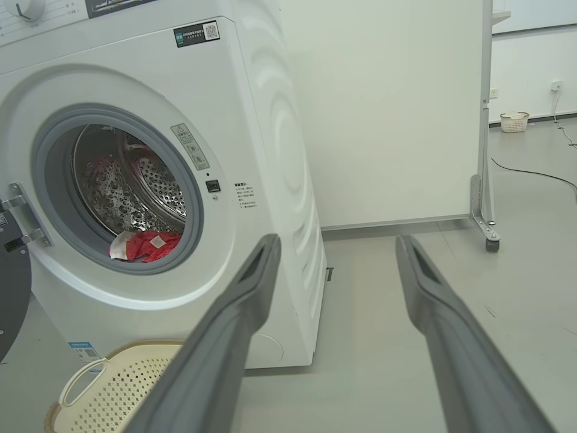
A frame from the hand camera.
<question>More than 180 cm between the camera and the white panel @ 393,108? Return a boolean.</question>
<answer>False</answer>
